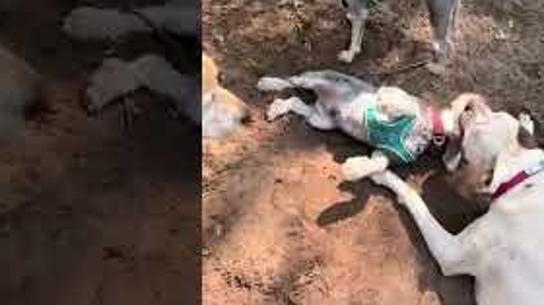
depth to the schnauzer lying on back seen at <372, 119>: 3.3 m
